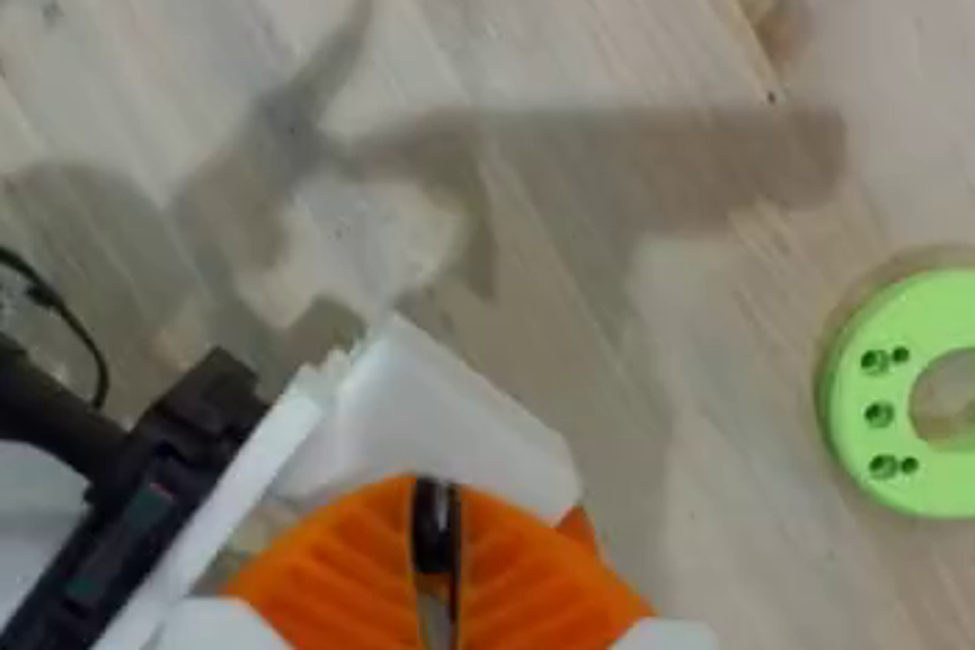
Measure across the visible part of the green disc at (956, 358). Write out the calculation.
Real span ~ 8.8 cm
Edges: (956, 270), (956, 518)
Span in the image = 518 - 270 = 248 px
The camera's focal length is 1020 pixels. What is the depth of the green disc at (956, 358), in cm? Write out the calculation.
Distance from the camera = focal length * real span / span in the image = 1020 * 8.8 / 248 = 36.2 cm
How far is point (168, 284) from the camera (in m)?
0.377
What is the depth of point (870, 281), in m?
0.363
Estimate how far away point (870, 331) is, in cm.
34.9
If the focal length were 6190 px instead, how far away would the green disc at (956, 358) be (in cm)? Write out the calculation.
Distance from the camera = focal length * real span / span in the image = 6190 * 8.8 / 248 = 219.6 cm
